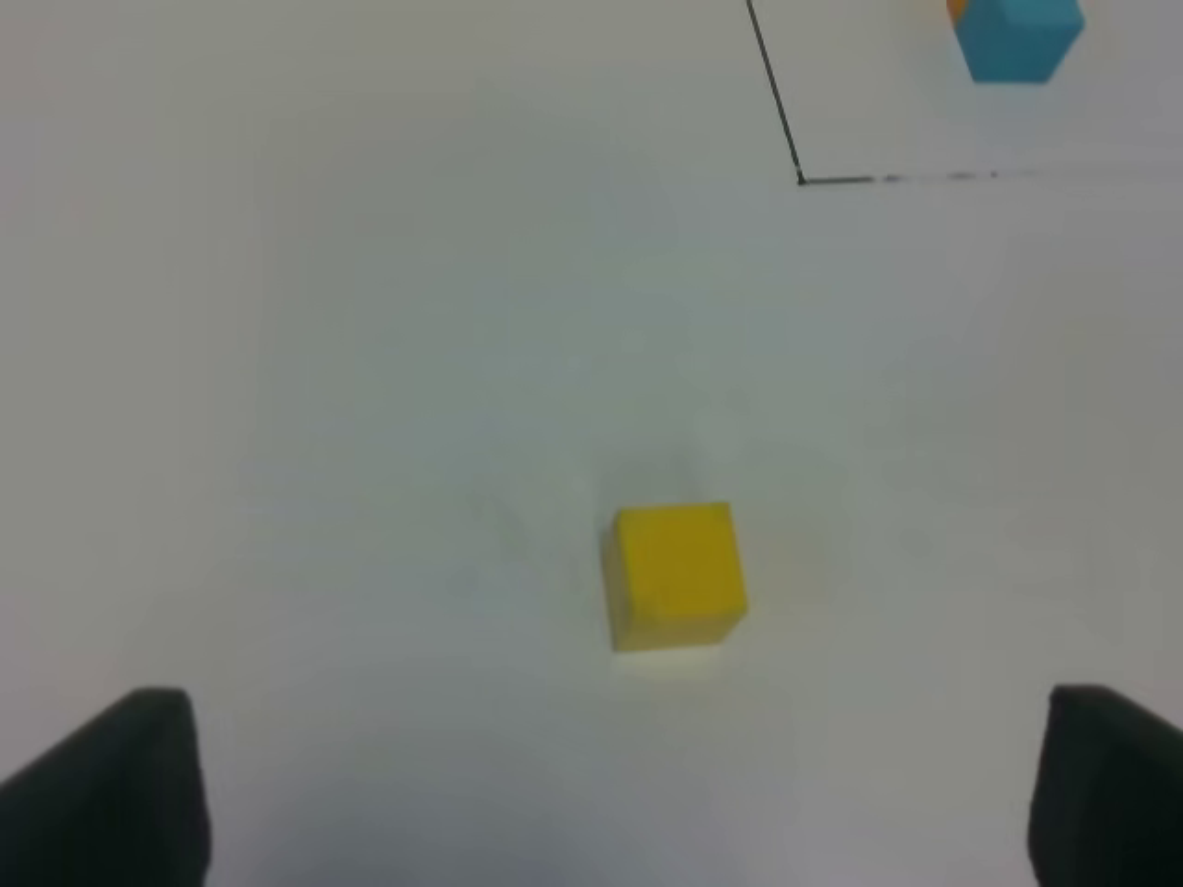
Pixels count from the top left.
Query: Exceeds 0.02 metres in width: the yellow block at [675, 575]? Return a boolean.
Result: True
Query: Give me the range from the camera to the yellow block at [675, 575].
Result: ~36.7 centimetres
